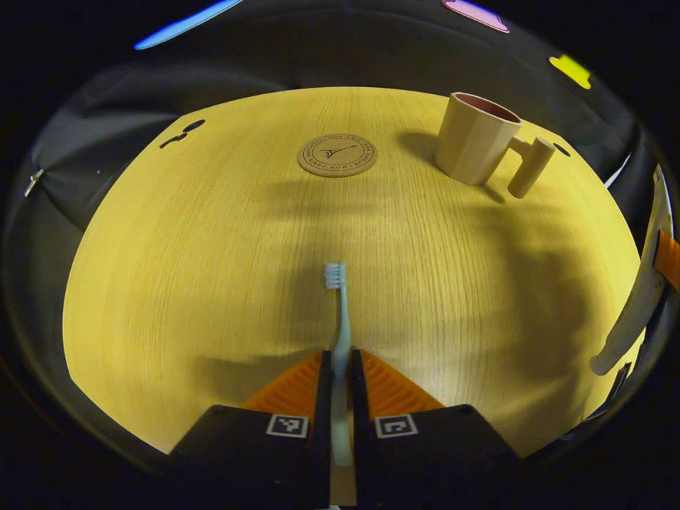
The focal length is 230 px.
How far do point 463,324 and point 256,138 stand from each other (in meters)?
0.358

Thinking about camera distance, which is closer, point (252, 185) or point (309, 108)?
point (252, 185)

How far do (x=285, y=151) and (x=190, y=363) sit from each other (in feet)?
0.921

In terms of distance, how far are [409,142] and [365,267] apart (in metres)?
0.207

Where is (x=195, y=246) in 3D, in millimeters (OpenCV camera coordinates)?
(-143, -10, 192)

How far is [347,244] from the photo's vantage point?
18.5cm

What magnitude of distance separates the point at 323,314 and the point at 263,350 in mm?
55

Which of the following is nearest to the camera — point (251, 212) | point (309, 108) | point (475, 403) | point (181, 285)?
point (475, 403)

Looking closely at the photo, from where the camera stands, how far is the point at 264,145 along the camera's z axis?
26.4cm

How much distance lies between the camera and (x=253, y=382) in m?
0.131

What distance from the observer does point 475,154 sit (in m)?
0.168

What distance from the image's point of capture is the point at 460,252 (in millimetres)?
176

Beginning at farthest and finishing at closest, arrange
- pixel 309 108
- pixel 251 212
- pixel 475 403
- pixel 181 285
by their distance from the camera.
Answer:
pixel 309 108
pixel 251 212
pixel 181 285
pixel 475 403

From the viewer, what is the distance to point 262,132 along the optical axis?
28.3 cm

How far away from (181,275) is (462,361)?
0.834 feet

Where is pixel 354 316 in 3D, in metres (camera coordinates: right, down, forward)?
(0.010, 0.049, 0.155)

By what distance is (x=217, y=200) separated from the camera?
22.0 cm

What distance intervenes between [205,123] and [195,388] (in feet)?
1.643

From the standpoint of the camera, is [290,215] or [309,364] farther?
[290,215]

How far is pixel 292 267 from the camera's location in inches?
6.99

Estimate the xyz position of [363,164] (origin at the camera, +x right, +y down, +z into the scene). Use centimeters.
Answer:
(2.5, -11.3, 23.0)

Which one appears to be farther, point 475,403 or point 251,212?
point 251,212

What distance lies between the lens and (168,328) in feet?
0.502
